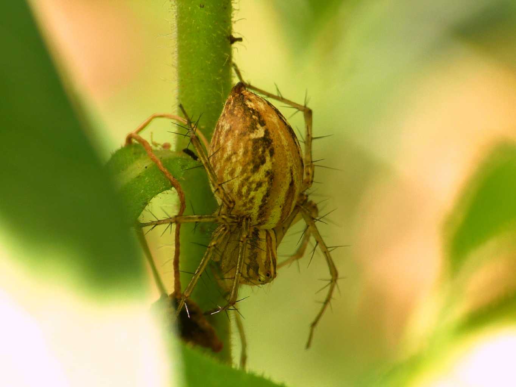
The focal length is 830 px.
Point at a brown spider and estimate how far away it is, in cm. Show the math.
Location: (251, 192)
Endpoints: (234, 66), (242, 355)
Apparent size = √((242 − 234)² + (355 − 66)²) = 289 px
Real size ≈ 1.3 cm
Depth = focal length × real size / apparent size = 830 × 1.3 / 289 = 3.7 cm
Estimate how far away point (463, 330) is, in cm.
4.0
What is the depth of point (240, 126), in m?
0.037
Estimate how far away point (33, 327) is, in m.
0.023
